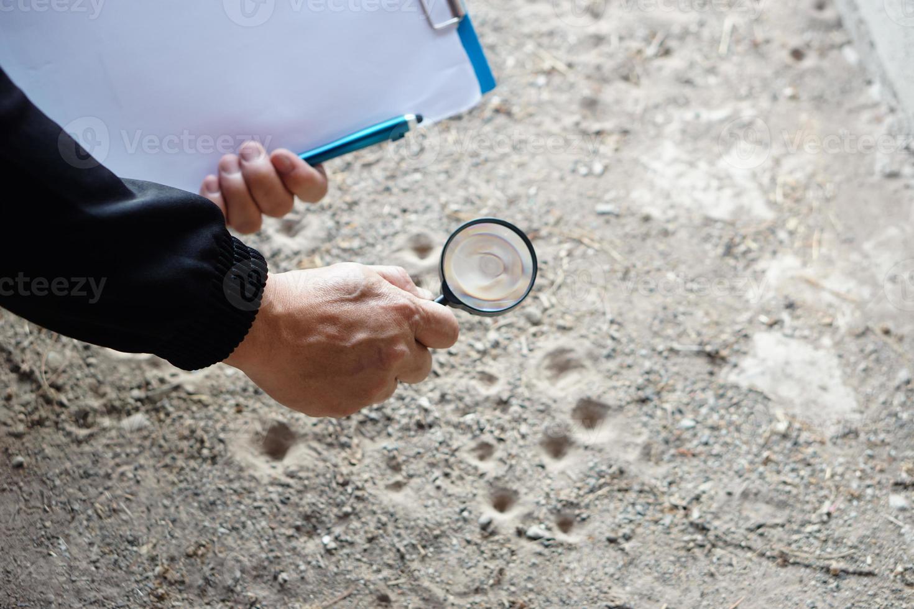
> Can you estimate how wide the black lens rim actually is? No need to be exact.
Around 0.06 metres
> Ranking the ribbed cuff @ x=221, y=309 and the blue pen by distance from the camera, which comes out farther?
The blue pen
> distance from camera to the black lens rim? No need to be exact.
Around 0.67 metres
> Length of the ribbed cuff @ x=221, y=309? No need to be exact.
Around 0.08 metres
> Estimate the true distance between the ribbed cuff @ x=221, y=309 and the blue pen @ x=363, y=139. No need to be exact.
Around 0.18 metres
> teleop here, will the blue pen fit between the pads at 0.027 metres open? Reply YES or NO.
YES
